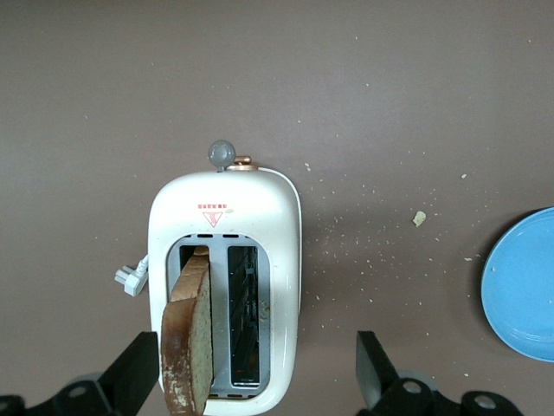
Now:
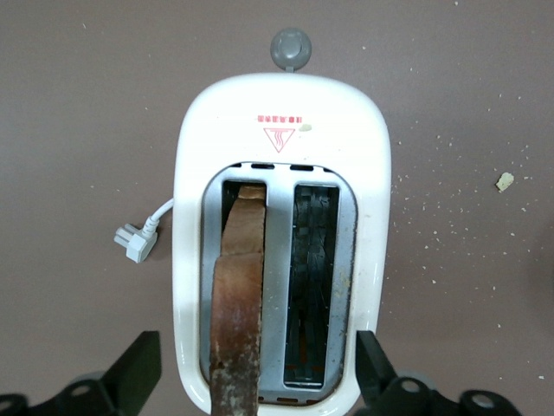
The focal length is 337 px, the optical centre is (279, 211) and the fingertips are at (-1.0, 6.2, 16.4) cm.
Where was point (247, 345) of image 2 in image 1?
[182, 356]
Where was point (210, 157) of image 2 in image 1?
[169, 232]
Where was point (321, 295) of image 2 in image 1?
[256, 320]
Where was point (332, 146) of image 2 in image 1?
[248, 222]
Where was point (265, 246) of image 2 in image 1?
[207, 290]
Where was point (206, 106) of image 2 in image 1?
[164, 199]
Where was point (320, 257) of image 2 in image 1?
[251, 294]
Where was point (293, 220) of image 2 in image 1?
[228, 270]
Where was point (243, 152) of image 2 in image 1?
[190, 228]
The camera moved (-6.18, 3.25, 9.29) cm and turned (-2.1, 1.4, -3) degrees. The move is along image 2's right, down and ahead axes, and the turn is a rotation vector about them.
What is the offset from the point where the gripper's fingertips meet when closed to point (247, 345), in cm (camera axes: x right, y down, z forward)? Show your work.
Match in image 1: (182, 356)
Lens distortion: small
Without the rotation = (182, 356) rotated by (2.1, -1.4, 3) degrees = (167, 337)
Shift in x = 167 - 247 = -80 px
Pixels from centre = 167 - 279 = -112 px
Depth = (focal length * move right - pixels from centre * move ahead) / shift = (337 * (-6.18) - (-112) * 9.29) / (-80) = (-2082.66 - (-1040.48)) / (-80) = -1042.18 / (-80) = 13.0 cm
Right of the camera = (x - centre x) * depth / focal length = (247 - 279) * 13.0 / 337 = -1.2 cm
Down from the camera = (y - centre y) * depth / focal length = (345 - 211) * 13.0 / 337 = 5.2 cm
Offset = (right, down, depth) - fingertips = (-1.2, 5.2, 13.0) - (-1.0, 6.2, 16.4) = (-0.2, -1.0, -3.4) cm
Between the fingers? maybe
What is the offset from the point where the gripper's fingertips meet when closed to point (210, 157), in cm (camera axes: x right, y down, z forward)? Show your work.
Match in image 1: (169, 232)
Lens distortion: small
Without the rotation = (169, 232) rotated by (2.1, -1.4, 3) degrees = (159, 214)
Shift in y = 214 - 157 = 57 px
Pixels from centre = 214 - 211 = 3 px
Depth = (focal length * move down - pixels from centre * move ahead) / shift = (337 * 3.25 - 3 * 9.29) / 57 = (1095.25 - 27.87) / 57 = 1067.38 / 57 = 18.7 cm
Right of the camera = (x - centre x) * depth / focal length = (210 - 279) * 18.7 / 337 = -3.8 cm
Down from the camera = (y - centre y) * depth / focal length = (157 - 211) * 18.7 / 337 = -3.0 cm
Offset = (right, down, depth) - fingertips = (-3.8, -3.0, 18.7) - (-1.0, 6.2, 16.4) = (-2.8, -9.2, 2.3) cm
Between the fingers? no
